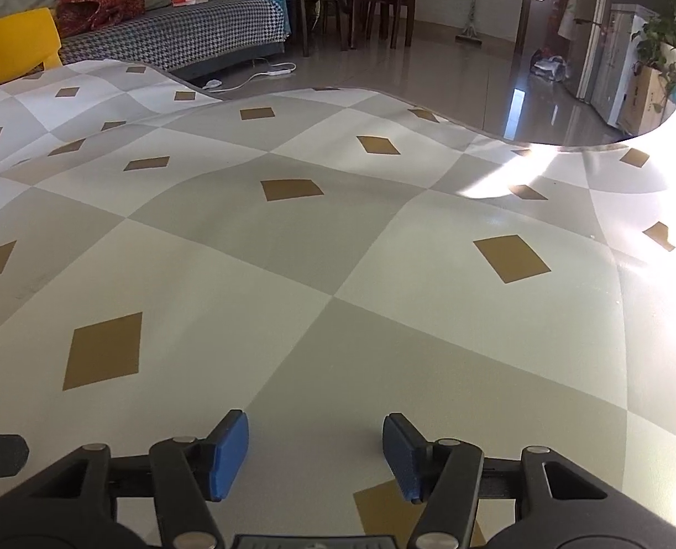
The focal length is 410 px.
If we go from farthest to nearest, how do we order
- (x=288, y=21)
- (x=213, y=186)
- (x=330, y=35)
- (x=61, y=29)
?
(x=330, y=35) > (x=288, y=21) > (x=61, y=29) > (x=213, y=186)

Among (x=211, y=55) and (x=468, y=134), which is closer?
(x=468, y=134)

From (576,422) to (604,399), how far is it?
28 millimetres

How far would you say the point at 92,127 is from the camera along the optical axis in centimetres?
64.1

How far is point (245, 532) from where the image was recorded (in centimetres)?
12.8

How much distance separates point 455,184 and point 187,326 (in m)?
0.31

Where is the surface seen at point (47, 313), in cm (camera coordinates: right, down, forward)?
(-17.8, 1.9, 20.8)

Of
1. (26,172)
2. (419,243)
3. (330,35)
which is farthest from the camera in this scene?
(330,35)

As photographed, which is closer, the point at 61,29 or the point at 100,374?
the point at 100,374

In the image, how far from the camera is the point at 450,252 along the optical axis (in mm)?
265

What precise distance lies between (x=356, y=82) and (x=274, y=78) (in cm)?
37.0

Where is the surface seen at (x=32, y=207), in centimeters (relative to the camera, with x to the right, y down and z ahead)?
(-28.2, -7.3, 30.5)

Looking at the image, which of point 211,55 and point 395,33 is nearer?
point 211,55

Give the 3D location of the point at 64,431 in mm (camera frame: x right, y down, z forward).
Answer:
(-127, 70, 151)

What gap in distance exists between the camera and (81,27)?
100.4cm

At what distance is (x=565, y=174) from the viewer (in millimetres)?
492

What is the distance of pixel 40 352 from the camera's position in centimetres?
18.5

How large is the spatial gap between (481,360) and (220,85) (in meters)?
1.71

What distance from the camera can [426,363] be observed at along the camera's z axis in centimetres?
19.5

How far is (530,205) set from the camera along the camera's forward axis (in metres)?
0.38

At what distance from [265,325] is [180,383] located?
0.176 ft

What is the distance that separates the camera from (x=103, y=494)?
60 mm

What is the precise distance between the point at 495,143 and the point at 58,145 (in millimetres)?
732
